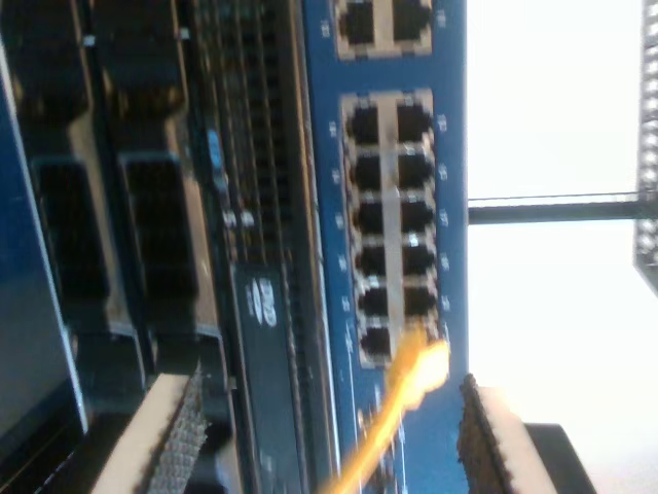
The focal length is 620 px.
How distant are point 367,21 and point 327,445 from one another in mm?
133

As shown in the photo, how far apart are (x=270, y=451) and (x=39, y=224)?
4.10 inches

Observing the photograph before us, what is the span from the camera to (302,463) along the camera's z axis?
210 millimetres

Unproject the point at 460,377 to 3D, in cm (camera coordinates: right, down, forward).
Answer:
(3.9, 4.2, 20.1)

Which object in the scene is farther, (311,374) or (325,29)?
(311,374)

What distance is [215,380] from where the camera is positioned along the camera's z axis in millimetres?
204

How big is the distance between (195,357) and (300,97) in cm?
9.0

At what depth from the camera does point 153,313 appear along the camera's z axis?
0.199 meters

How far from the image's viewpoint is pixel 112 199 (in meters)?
0.189

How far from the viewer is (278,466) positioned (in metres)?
0.212

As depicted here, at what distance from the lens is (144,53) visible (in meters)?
0.175

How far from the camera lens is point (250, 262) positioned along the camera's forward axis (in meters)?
0.190

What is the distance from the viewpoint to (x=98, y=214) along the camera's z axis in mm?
191

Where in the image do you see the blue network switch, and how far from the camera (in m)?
[452,134], 0.177 m

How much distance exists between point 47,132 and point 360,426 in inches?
5.35

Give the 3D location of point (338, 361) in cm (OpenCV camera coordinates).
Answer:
(0.1, 3.9, 20.7)

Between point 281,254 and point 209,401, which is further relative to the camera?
point 209,401

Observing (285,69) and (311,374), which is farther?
(311,374)

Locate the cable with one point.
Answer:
(406, 396)
